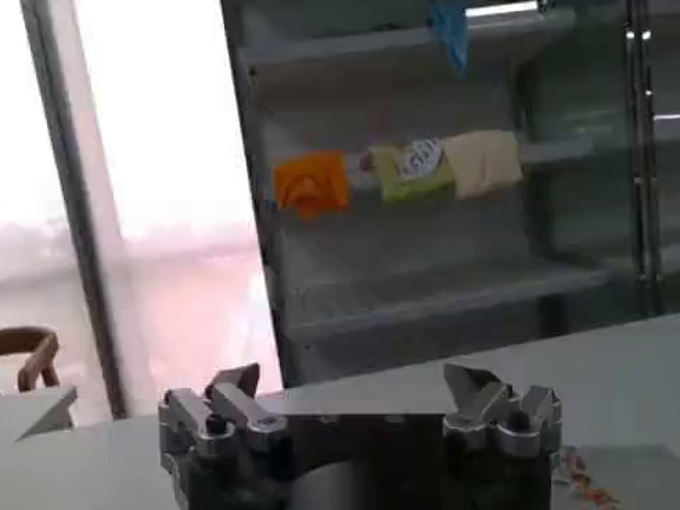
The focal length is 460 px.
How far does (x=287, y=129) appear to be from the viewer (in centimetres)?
152.6

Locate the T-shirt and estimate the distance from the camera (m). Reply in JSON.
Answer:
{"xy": [636, 478], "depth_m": 0.367}

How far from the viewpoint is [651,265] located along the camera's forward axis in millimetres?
1177

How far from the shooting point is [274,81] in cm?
134.7

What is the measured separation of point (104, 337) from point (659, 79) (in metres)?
2.27

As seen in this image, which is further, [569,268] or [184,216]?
[184,216]

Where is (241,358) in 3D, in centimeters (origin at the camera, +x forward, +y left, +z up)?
(175.0, 38.1, -39.9)

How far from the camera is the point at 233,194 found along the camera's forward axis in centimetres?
167.0

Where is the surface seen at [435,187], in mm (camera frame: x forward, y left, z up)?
(1176, -242, 171)

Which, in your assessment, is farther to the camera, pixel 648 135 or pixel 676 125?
pixel 676 125

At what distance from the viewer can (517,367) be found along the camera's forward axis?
61.3 cm

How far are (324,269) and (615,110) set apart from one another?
940 millimetres

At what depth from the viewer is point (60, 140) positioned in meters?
1.64

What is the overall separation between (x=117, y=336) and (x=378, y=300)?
1.07 meters

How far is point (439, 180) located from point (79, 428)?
0.94m

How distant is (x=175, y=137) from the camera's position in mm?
1650

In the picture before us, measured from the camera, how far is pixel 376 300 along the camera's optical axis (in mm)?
1323
